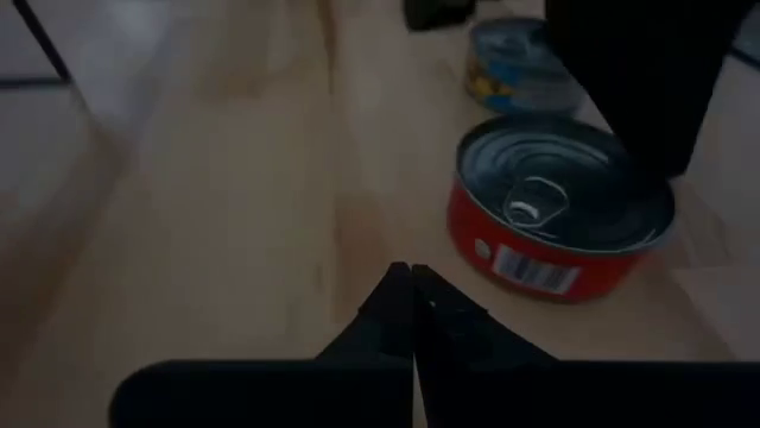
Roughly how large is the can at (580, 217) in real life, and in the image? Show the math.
Actual size ≈ 7.2 cm
Opposite edges: (456, 173), (655, 244)
Size in pixels = √((655 − 456)² + (244 − 173)²) = 211 px
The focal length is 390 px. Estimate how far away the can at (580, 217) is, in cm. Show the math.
Distance = focal length × actual size ÷ size in pixels = 390 × 7.2 ÷ 211 = 13.3 cm
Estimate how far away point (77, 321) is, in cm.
14.2
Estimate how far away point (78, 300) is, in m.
0.15
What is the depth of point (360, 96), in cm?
25.8
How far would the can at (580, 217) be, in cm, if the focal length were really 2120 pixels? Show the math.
Distance = focal length × actual size ÷ size in pixels = 2120 × 7.2 ÷ 211 = 72.3 cm
